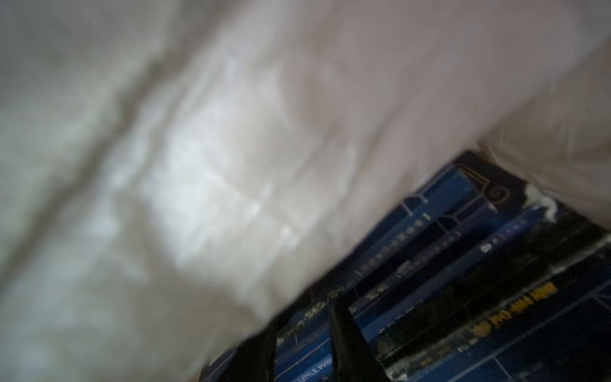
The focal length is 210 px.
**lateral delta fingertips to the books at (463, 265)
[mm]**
right 74

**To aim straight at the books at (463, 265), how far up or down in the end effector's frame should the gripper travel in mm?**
up 14

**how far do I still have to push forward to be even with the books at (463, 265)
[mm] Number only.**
11

